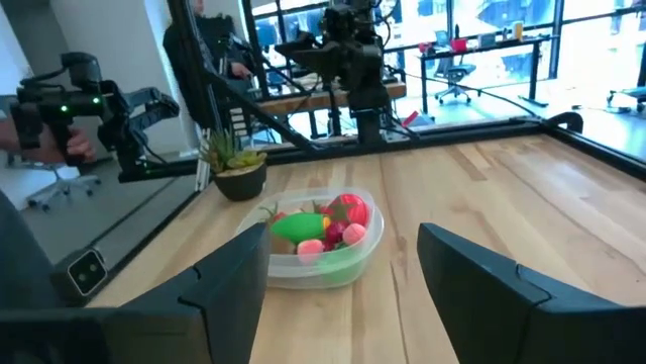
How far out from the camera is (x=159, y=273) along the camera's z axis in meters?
0.423

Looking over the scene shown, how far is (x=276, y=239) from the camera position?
368 millimetres

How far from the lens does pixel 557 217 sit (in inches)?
15.94

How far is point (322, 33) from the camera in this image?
1.918 ft

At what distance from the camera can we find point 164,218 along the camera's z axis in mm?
574

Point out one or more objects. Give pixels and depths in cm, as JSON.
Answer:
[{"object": "tupperware", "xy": [315, 239], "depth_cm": 37.7}, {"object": "red tomato", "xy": [346, 210], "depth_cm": 40.6}]

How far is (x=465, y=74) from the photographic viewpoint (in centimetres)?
400.8

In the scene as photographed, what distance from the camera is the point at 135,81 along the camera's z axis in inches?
138.45

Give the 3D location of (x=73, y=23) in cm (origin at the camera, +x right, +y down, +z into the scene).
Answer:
(-253.8, -159.4, 332.1)

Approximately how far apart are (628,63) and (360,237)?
4.560 meters

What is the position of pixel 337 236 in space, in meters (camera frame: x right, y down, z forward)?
(0.018, 0.063, 0.375)

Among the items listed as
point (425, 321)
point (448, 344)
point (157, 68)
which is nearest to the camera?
point (448, 344)

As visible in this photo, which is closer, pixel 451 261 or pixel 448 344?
pixel 451 261

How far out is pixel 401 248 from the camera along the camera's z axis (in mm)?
400

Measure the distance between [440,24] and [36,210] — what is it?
4.684 metres

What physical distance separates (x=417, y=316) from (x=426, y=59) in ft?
13.204

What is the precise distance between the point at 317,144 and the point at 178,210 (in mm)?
330

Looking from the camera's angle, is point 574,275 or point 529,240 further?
point 529,240
